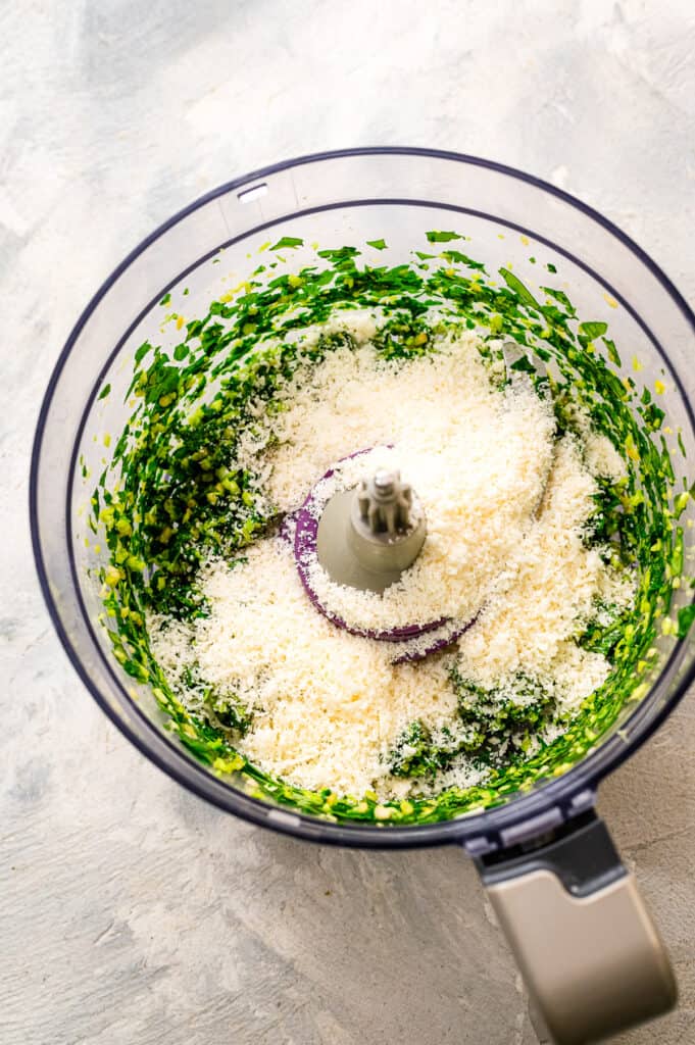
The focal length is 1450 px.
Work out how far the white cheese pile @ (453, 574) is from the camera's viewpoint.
16.4 inches.
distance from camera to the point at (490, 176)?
15.8 inches.
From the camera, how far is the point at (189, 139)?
18.9 inches.
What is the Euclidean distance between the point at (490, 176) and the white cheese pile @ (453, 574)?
4.4 inches.
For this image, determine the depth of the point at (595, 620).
16.8 inches.
